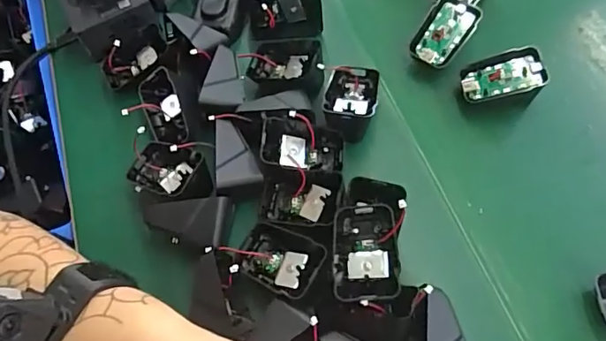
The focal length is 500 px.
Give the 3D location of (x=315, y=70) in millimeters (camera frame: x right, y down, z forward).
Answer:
(11, -87, 429)

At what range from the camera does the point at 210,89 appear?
16.81 inches

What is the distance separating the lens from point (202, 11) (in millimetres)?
487

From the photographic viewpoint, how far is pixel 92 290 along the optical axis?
0.871 feet

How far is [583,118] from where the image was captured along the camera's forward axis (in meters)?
0.44

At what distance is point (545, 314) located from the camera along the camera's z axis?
0.38m

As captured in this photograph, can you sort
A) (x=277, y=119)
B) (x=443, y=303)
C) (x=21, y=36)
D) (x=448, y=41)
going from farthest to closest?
(x=21, y=36) → (x=448, y=41) → (x=277, y=119) → (x=443, y=303)

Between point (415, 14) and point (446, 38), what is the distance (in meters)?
0.07

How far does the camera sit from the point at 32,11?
1.909ft

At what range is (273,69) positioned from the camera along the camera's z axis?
468 millimetres

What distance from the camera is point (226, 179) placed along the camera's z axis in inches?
15.19

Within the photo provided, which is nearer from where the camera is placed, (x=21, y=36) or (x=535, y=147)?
(x=535, y=147)

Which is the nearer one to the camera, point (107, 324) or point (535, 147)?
point (107, 324)

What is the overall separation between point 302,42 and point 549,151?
239 millimetres

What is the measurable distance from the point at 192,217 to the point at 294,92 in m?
0.14

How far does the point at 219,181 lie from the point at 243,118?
63mm

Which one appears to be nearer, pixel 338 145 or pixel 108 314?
pixel 108 314

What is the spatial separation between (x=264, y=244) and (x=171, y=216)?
0.247ft

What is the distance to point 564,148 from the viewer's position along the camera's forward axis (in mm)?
433

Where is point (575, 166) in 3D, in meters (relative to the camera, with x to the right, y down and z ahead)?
(0.234, -0.003, 0.425)

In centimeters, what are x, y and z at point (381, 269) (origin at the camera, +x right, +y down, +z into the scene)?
(5.4, 6.9, 34.2)

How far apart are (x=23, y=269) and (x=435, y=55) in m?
0.37

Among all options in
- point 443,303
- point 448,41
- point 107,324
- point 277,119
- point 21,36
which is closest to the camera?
point 107,324
